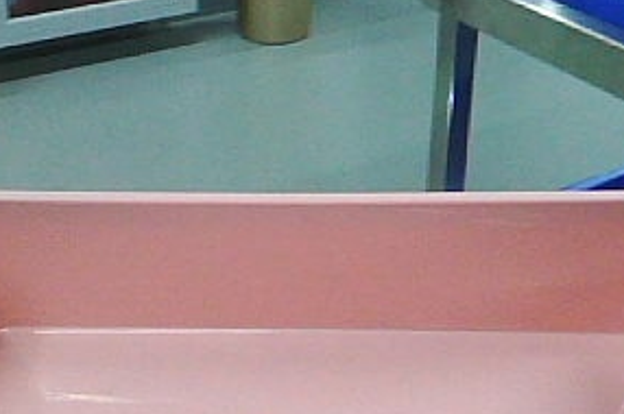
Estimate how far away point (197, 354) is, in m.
0.472
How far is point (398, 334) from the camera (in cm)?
47.1
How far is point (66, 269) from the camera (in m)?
0.437
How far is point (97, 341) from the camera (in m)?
0.474
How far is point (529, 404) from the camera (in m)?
0.453
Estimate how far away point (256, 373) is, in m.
0.464
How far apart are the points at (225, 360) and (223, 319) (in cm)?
1.8
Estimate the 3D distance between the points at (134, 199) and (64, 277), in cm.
6.4
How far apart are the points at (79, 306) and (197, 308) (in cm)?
5.0
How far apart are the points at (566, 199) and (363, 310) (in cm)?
10.8
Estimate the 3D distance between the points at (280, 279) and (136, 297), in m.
0.063
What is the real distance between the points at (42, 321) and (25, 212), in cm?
8.5
